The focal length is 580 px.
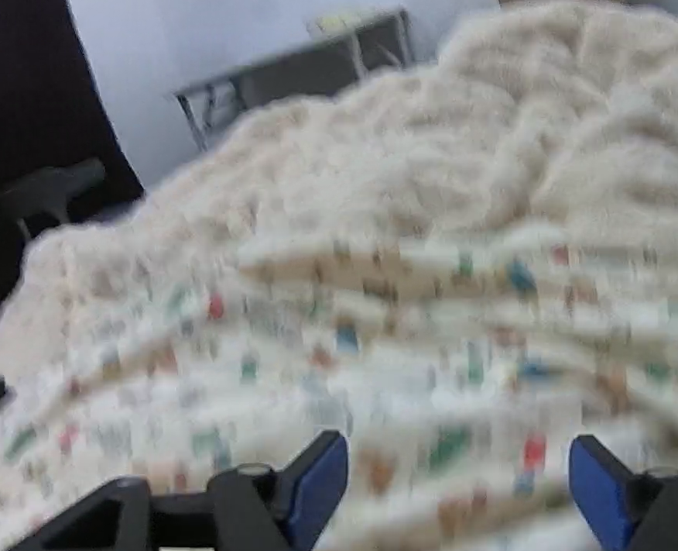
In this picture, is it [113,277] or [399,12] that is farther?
[399,12]

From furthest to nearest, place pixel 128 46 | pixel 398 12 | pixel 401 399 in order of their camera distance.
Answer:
pixel 128 46 → pixel 398 12 → pixel 401 399

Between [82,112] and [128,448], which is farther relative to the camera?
[82,112]

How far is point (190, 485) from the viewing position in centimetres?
20.4

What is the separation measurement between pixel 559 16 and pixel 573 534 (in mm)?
689

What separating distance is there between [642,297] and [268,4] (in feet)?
8.231

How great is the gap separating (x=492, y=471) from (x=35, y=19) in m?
2.469

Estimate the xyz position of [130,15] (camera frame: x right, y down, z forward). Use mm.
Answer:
(-1088, -1271, 2532)

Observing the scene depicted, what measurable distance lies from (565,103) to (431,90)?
0.519ft

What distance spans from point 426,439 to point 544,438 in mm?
44

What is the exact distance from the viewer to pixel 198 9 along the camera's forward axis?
2.589 meters

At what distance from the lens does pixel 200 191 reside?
3.911ft

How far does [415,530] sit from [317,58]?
2.205 m

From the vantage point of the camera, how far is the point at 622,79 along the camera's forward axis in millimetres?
592

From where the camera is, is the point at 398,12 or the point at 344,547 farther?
the point at 398,12

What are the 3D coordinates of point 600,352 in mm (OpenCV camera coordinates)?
(114, 33, 233)

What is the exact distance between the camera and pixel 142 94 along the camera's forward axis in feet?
8.510

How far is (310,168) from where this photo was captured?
3.400 ft

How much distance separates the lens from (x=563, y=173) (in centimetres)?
44.4

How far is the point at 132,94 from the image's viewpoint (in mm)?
2546

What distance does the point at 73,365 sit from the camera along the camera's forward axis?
11.91 inches

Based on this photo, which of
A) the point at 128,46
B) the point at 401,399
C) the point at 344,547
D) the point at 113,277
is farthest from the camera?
the point at 128,46

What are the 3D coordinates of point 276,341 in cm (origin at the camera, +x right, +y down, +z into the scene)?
(-3.2, 3.3, 29.0)
